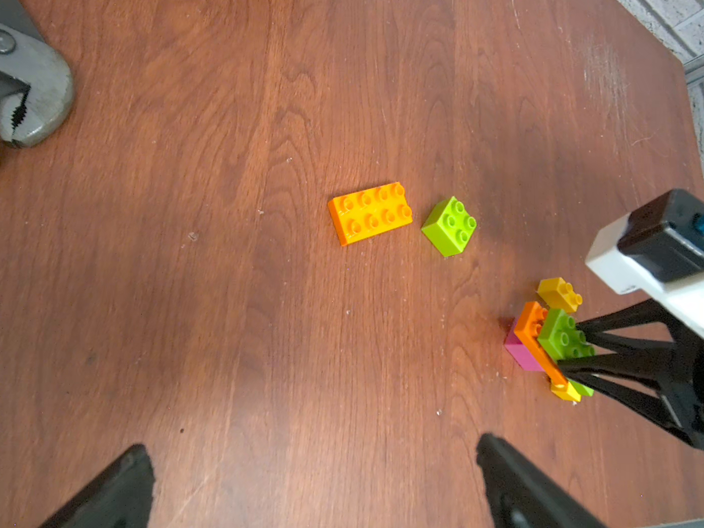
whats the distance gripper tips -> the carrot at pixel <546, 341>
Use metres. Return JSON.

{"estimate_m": 0.259}

